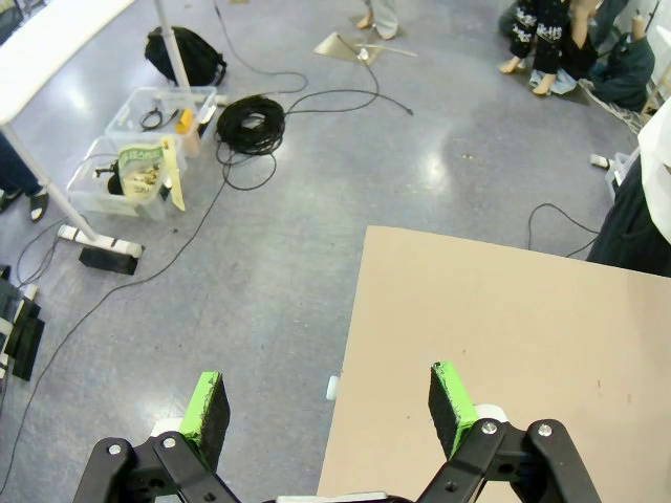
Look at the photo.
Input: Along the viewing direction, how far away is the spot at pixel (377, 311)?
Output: 439 mm
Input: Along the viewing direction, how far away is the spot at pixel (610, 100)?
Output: 1929 mm
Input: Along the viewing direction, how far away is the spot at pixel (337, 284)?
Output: 1511 mm
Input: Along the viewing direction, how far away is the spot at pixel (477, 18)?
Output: 2539 mm
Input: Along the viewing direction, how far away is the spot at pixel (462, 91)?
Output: 2030 mm
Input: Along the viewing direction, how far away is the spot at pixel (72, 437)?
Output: 1251 mm
